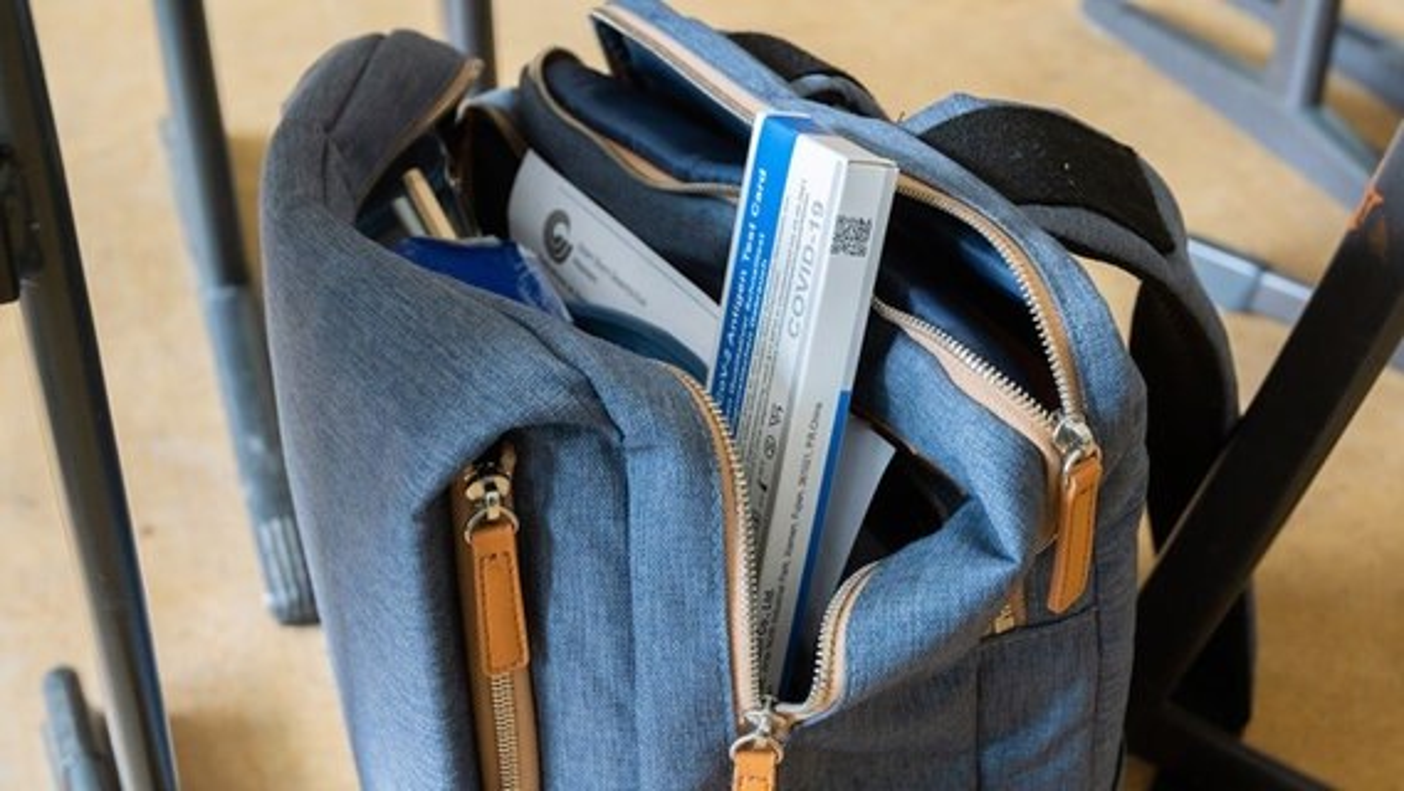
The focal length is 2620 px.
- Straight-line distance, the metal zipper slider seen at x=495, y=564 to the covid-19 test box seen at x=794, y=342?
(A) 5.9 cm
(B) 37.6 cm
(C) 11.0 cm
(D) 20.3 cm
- C
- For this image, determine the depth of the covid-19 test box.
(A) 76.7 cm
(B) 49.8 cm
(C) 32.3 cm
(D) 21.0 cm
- A
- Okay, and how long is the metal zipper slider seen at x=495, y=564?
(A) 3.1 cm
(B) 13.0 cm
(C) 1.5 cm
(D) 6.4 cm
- D
